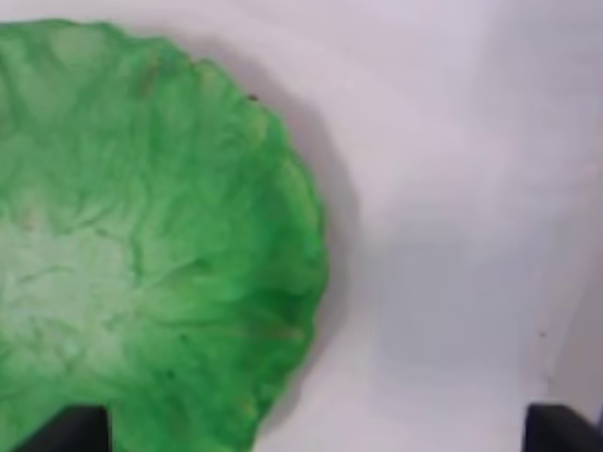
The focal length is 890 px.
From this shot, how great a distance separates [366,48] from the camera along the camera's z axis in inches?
8.77

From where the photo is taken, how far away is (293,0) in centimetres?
22.4

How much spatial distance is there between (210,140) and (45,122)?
0.131 ft

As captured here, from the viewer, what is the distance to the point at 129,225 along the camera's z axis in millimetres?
221

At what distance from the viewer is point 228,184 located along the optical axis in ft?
0.70

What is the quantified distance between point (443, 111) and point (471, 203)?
2.4 centimetres

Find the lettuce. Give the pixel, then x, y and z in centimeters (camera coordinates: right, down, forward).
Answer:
[85, 243], at (-5.3, 0.4, 22.4)

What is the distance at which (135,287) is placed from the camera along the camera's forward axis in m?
0.22

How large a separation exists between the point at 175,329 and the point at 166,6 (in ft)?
0.27

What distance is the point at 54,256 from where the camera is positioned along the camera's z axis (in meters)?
0.23

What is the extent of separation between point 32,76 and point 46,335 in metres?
0.06

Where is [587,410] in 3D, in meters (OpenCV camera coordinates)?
(0.069, 0.045, 0.215)

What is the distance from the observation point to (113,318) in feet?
0.74

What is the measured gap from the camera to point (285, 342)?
0.22 m

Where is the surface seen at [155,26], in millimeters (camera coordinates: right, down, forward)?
(-37, -50, 231)
